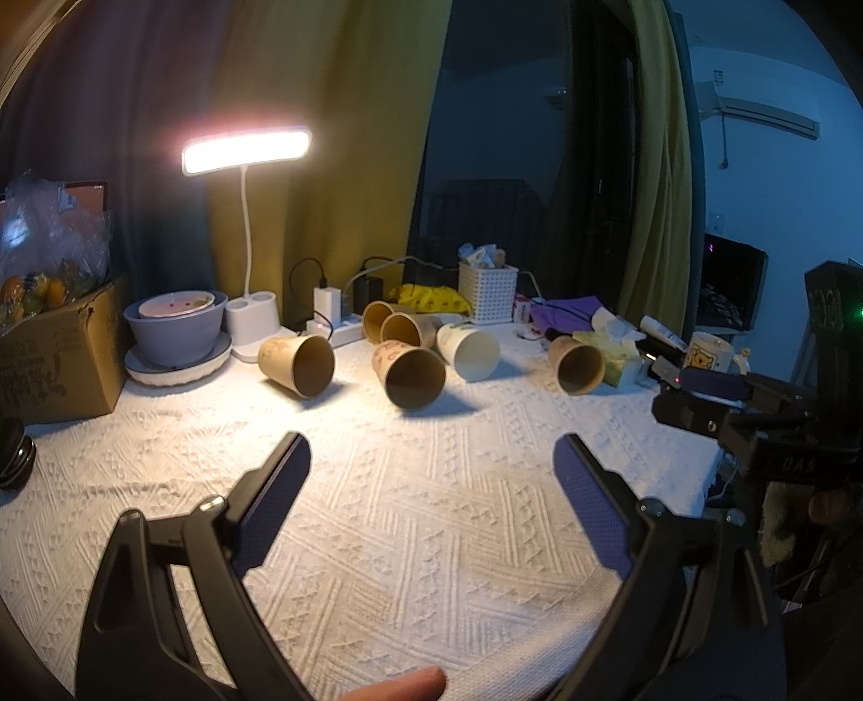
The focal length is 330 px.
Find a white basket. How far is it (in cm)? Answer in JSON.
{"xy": [490, 288], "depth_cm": 63.3}
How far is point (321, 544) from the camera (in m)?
0.190
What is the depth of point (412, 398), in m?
0.369
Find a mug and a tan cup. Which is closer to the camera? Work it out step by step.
Mug: pixel (708, 351), depth ~ 42.0 cm
Tan cup: pixel (301, 363), depth ~ 36.2 cm
Depths: 36.2 < 42.0
Answer: tan cup
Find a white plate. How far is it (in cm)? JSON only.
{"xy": [154, 376], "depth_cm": 29.9}
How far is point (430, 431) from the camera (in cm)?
33.1
